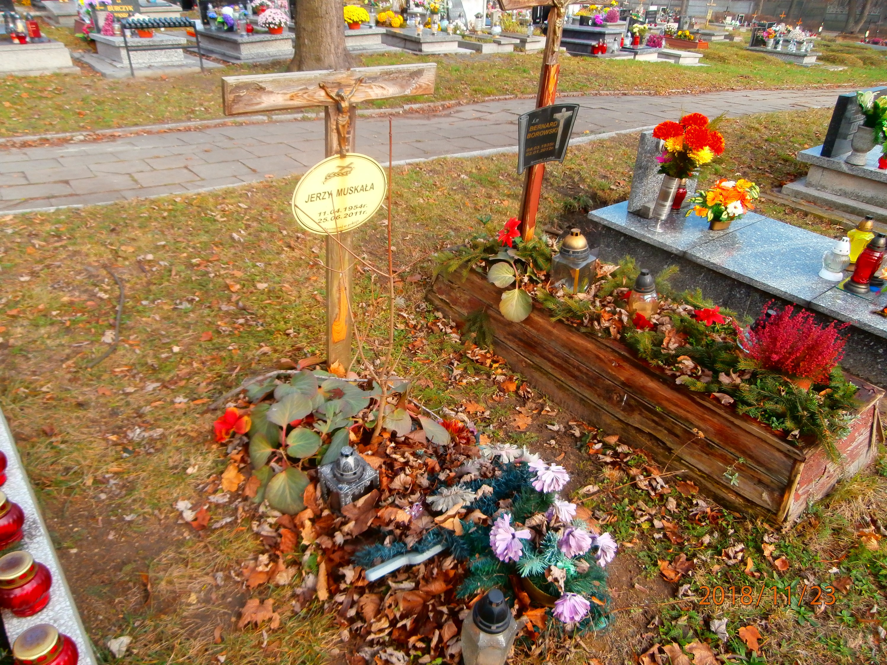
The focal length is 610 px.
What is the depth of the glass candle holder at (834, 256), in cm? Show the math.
Opposite edges: (844, 236), (832, 281)
True size ≈ 21.3 cm
Size in the image = sqrt((844 - 832)^2 + (281 - 236)^2) = 47 px
Depth = focal length * true size / size in the image = 610 * 21.3 / 47 = 276.4 cm
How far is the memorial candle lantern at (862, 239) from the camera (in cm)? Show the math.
Opposite edges: (871, 216), (851, 263)
True size ≈ 24.4 cm
Size in the image = sqrt((871 - 851)^2 + (263 - 216)^2) = 51 px
Depth = focal length * true size / size in the image = 610 * 24.4 / 51 = 291.8 cm
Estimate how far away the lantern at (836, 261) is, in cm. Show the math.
Opposite edges: (844, 236), (832, 281)
True size ≈ 21.4 cm
Size in the image = sqrt((844 - 832)^2 + (281 - 236)^2) = 47 px
Depth = focal length * true size / size in the image = 610 * 21.4 / 47 = 277.7 cm
